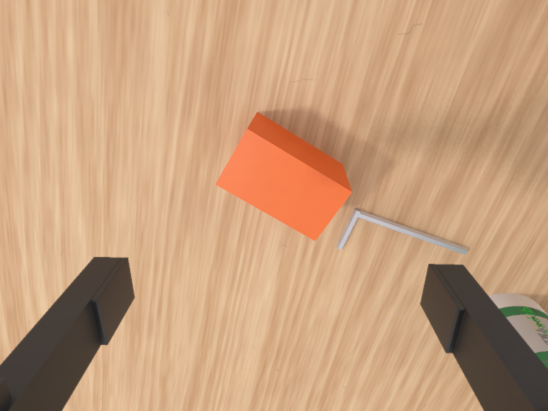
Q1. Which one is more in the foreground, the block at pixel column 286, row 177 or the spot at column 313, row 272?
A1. the block at pixel column 286, row 177

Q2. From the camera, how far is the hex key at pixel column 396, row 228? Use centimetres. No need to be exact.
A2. approximately 26 cm

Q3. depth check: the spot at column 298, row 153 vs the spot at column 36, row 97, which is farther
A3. the spot at column 36, row 97

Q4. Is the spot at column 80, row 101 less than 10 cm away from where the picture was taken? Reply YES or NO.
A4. NO

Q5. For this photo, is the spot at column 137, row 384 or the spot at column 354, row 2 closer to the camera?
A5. the spot at column 354, row 2

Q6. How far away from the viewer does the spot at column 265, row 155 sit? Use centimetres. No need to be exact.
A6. approximately 20 cm

